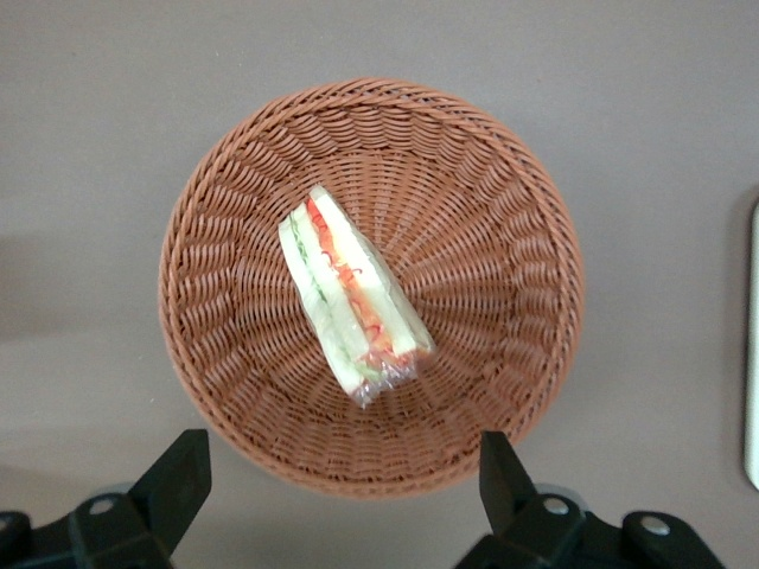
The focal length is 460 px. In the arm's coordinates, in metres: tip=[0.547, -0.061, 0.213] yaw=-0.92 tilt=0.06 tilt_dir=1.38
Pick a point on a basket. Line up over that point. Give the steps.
Basket: at (498, 213)
Where the gripper would land: (365, 368)
Gap right in the image ≈ 0.092 m
Gap up in the image ≈ 0.086 m
Image right, in the arm's axes = (cos(yaw), sin(yaw)) = (cos(-0.92), sin(-0.92)) = (0.606, -0.796)
Image up, in the arm's axes = (-sin(yaw), cos(yaw)) = (0.796, 0.606)
Move = gap right × image right + gap up × image up = 0.092 × (0.606, -0.796) + 0.086 × (0.796, 0.606) = (0.124, -0.021) m
Goal = tip + move = (0.547, -0.061) + (0.124, -0.021) = (0.671, -0.082) m
Distance to move = √(0.124² + (-0.021)²) = 0.126 m
Lined up before the move (within 0.02 m)? 0.126 ≥ 0.02, so no
